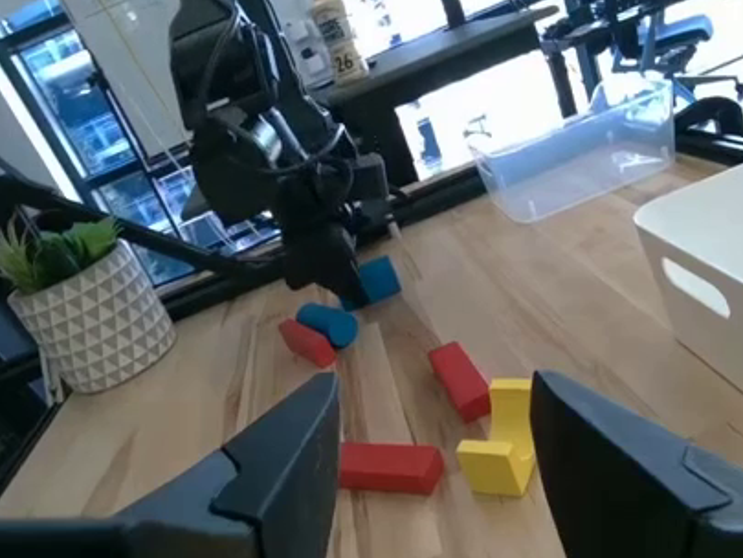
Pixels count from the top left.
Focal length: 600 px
From the jaws, how far left or right is the red block at (x=380, y=467) (centimeters)?

From here, 1.4 centimeters to the left.

Let me know the depth of the red block at (x=380, y=467). Report lengths in centimeters.

About 34.7 centimeters.

vertical distance from gripper axis to the yellow block at (x=498, y=459) (end-effector frame) (centimeters)?

Offset is 12.9 centimeters down.

left or right of the jaws: the yellow block at (x=498, y=459)

My answer: right.

What advance is still needed to bring the fingertips level with the yellow block at (x=498, y=459) (centimeters)?

About 15.7 centimeters, forward only.

